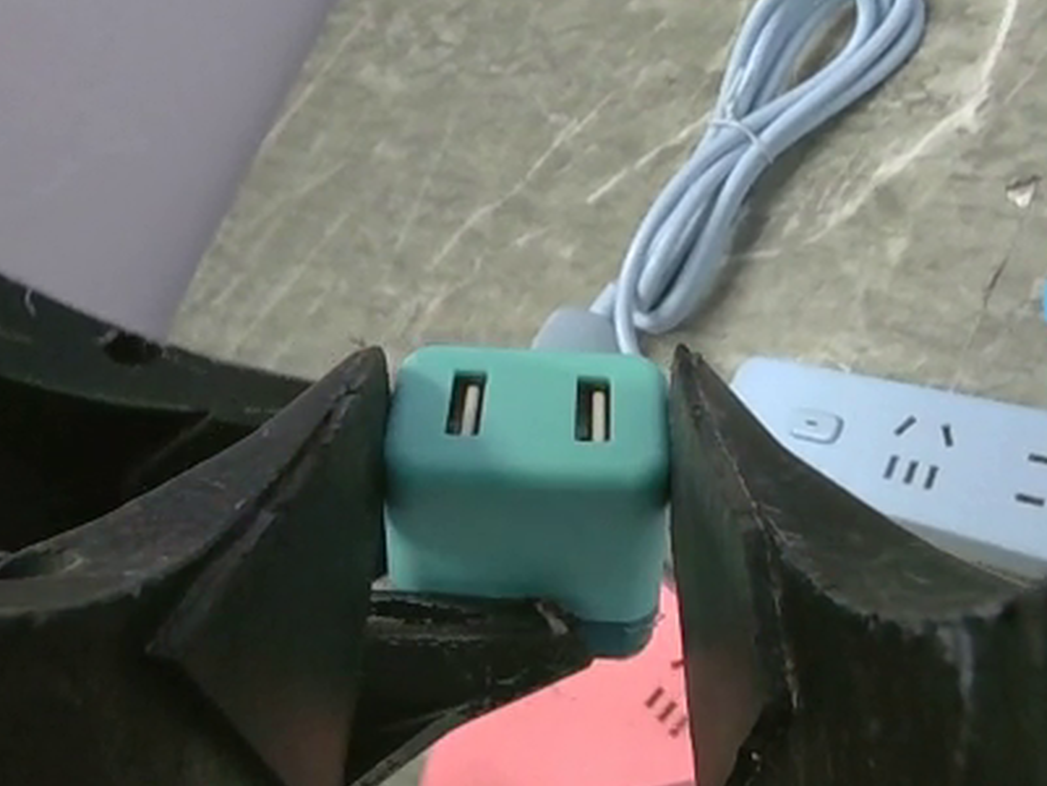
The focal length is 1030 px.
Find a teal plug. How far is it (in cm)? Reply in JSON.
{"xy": [528, 455], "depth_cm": 13.4}
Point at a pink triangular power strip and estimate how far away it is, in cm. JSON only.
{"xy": [591, 753], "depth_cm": 33.3}
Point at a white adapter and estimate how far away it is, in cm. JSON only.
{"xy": [1009, 487], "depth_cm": 29.2}
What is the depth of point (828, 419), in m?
0.33
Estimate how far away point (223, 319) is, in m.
0.65
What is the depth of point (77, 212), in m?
0.69
